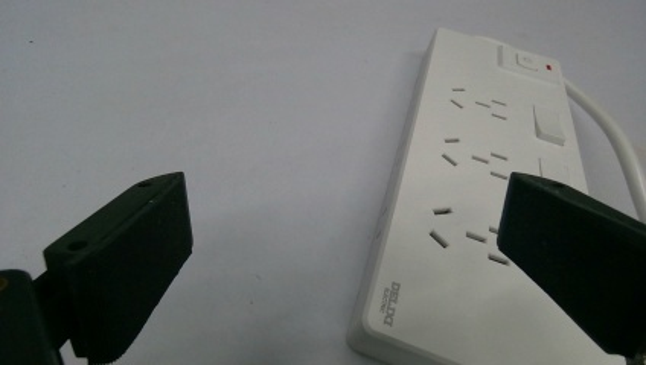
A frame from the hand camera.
1. Say how far the power strip @ 463,199 is from the spot at 370,301. [m]
0.063
2. The spot at 503,291 from the spot at 360,130, distance, in m?
0.114
3. If you measured straight from the spot at 625,52 to the spot at 320,315 with a ruler, what would you get, in m?
0.353
